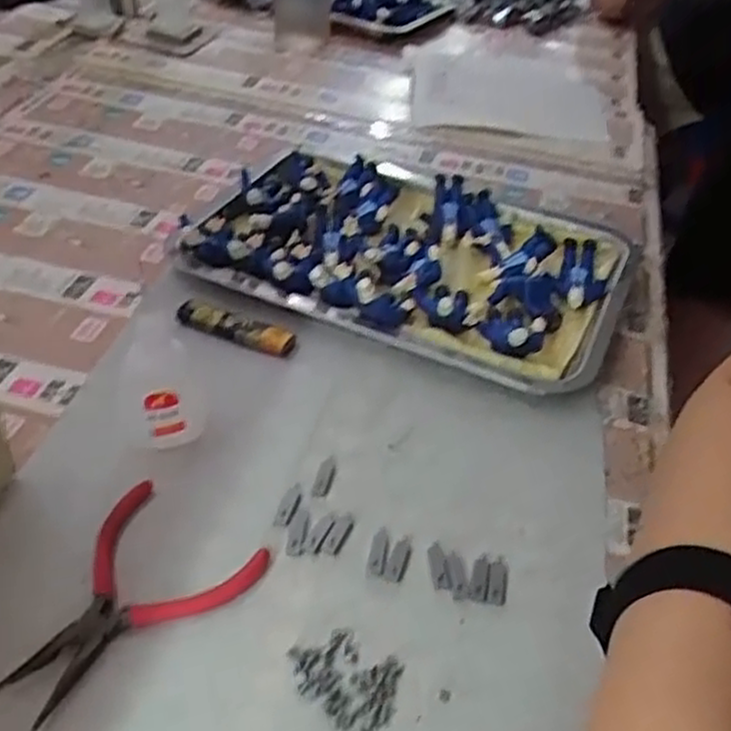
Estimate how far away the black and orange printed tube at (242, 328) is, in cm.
51.4
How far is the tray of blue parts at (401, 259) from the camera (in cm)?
58.3
